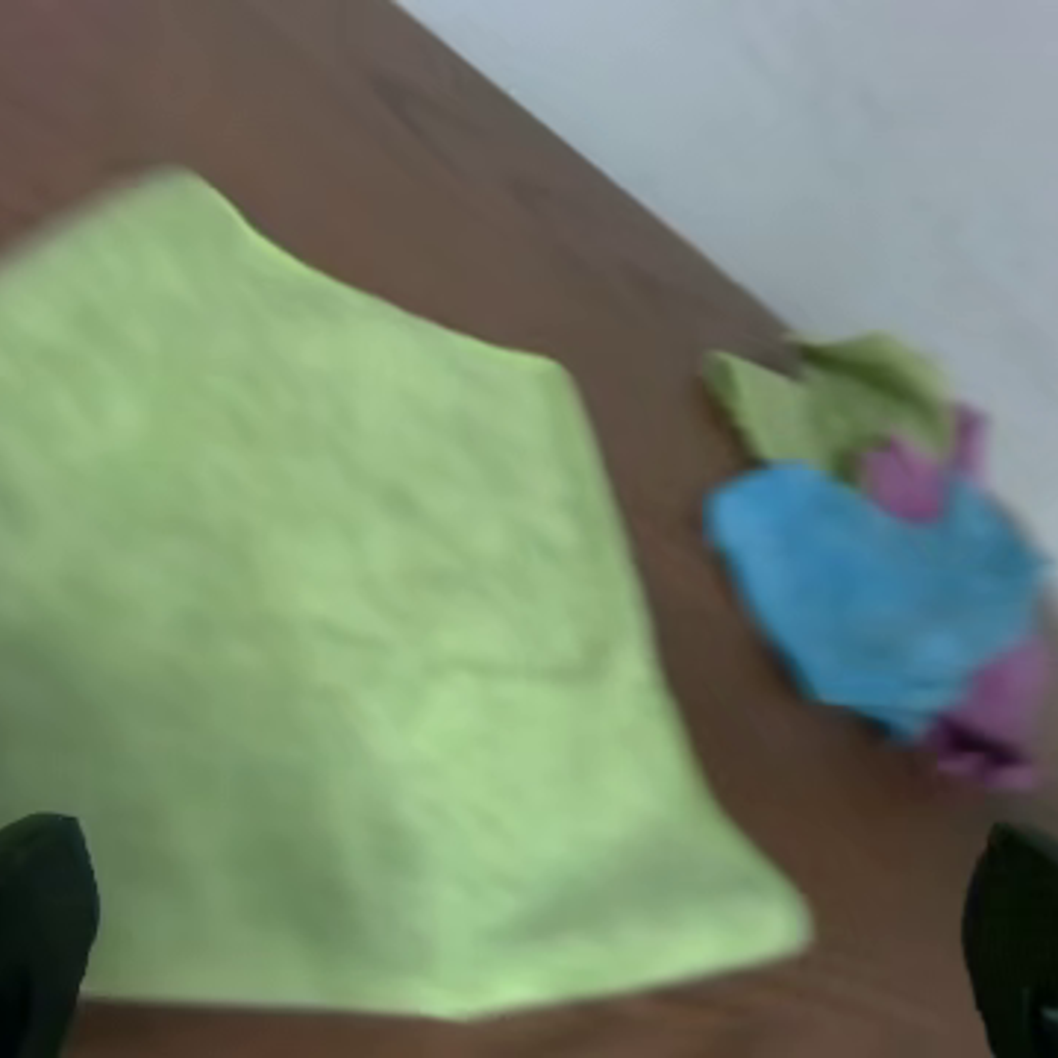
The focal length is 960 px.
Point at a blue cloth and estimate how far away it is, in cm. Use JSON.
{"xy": [889, 601], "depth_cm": 51.8}
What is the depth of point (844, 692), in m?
0.478
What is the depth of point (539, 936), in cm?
27.7
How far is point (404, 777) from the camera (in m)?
0.278
